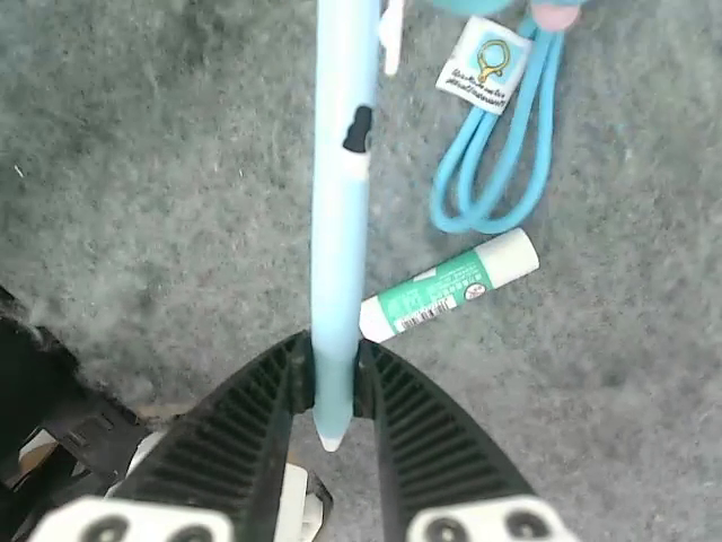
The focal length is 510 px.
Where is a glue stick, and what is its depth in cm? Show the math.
Location: (452, 296)
Edge pixels: (436, 266), (456, 307)
Size in pixels = sqrt((456 - 436)^2 + (307 - 266)^2) = 46 px
Actual size ≈ 2.0 cm
Distance from the camera = focal length * actual size / size in pixels = 510 * 2.0 / 46 = 22.2 cm
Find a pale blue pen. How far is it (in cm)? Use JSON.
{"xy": [340, 169], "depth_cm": 9.7}
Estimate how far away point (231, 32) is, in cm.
19.2
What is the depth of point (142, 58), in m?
0.195
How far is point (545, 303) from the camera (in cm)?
23.9
